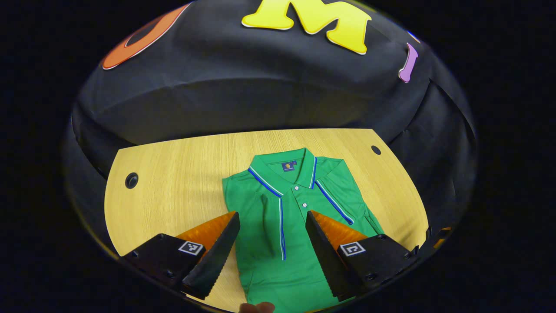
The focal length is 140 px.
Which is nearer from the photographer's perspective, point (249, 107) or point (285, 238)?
point (285, 238)

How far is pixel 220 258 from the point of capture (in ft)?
0.243

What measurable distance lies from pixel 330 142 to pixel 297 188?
0.239 metres

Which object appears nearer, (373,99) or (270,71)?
(270,71)

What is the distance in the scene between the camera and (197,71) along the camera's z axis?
205mm

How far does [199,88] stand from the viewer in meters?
0.245

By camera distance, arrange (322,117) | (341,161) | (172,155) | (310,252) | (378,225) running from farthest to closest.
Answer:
(322,117) → (341,161) → (172,155) → (378,225) → (310,252)

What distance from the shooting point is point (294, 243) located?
0.211 metres

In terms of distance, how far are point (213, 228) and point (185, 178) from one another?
227 millimetres

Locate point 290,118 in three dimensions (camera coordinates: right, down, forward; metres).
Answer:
(0.042, -0.141, 0.406)

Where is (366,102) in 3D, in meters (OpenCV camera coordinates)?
(0.341, -0.244, 0.411)

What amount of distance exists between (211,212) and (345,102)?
20.31 inches

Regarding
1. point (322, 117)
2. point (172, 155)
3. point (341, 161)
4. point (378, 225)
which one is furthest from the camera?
point (322, 117)

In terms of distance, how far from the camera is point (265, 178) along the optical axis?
29.8cm

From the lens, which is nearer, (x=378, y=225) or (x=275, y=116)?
(x=378, y=225)

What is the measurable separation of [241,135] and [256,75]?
7.72 inches

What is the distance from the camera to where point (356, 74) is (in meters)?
0.287

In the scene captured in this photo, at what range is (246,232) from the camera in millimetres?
217

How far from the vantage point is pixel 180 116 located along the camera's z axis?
11.16 inches

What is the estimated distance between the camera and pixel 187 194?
244 millimetres

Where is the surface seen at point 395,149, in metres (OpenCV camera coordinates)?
(0.753, -0.064, 0.649)

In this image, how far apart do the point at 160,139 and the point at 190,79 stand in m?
0.234

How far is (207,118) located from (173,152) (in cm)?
14.5
